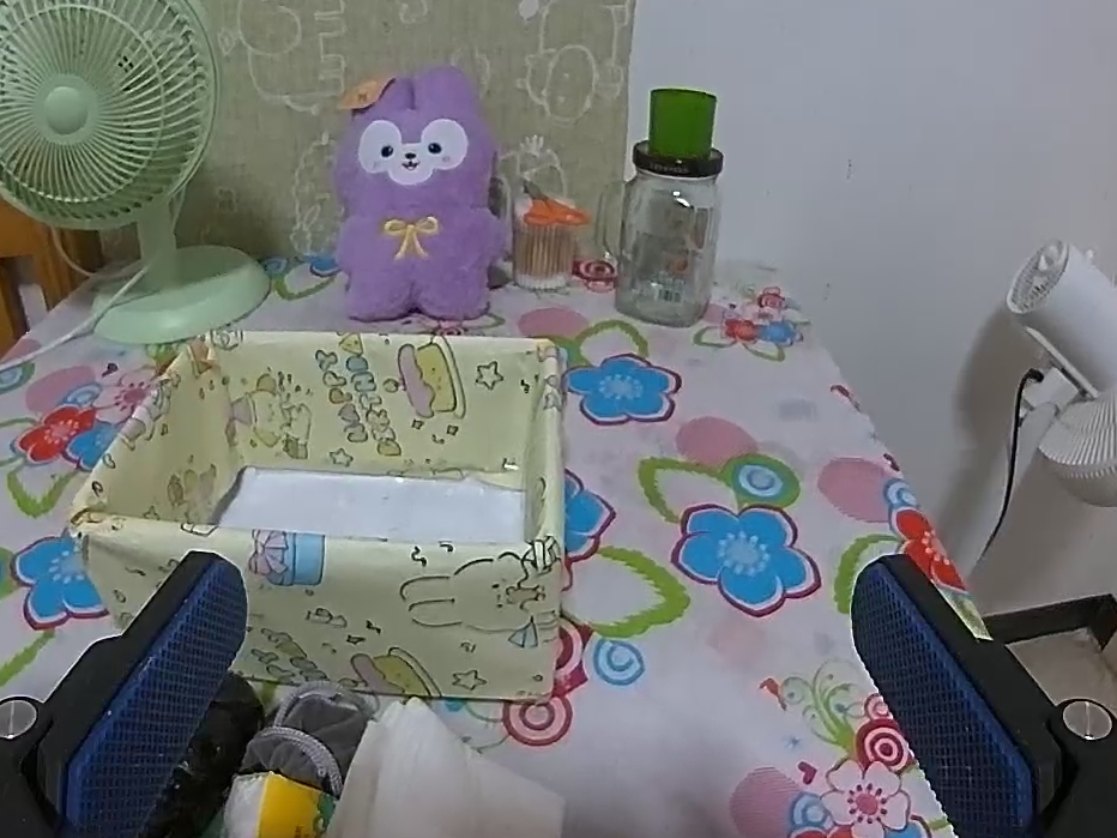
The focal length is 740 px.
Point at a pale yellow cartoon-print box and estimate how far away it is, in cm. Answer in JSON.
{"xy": [422, 619], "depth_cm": 25.6}
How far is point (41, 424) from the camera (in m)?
0.448
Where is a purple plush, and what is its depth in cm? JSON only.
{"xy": [422, 235], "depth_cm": 57.5}
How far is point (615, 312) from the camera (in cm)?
62.7
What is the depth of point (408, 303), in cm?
59.7
